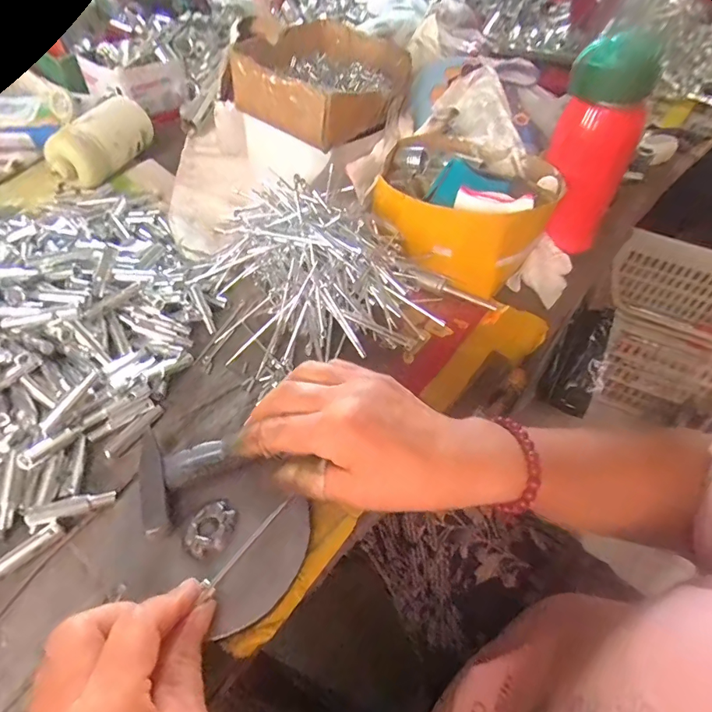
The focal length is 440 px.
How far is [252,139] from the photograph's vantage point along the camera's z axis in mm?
581

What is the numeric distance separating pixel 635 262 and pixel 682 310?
176 mm

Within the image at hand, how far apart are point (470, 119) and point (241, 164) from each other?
1.085ft

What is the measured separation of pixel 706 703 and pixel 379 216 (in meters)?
0.433

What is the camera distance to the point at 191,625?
0.238m

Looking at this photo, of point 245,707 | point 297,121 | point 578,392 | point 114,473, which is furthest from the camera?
point 578,392

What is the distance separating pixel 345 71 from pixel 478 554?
60.2 cm

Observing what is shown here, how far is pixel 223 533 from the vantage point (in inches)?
11.27

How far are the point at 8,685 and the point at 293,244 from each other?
0.357m

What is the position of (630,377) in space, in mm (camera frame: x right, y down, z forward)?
(640, 50, 1028)

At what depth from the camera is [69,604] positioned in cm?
26.7

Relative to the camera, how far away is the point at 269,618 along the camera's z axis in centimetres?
26.4

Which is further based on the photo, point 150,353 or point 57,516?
point 150,353

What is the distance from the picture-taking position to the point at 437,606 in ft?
1.424

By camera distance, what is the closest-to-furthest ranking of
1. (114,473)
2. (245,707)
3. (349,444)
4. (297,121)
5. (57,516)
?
1. (349,444)
2. (57,516)
3. (114,473)
4. (245,707)
5. (297,121)

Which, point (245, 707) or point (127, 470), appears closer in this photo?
point (127, 470)

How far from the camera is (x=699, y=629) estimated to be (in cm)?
22.2

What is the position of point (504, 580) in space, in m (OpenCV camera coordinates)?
(0.144, 0.218, 0.429)

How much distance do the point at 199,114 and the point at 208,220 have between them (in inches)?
8.92

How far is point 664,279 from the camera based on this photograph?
1140 mm

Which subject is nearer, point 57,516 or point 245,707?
point 57,516

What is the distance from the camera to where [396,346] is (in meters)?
0.409

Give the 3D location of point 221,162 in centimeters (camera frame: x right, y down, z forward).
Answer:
(-19.6, -28.2, 64.3)
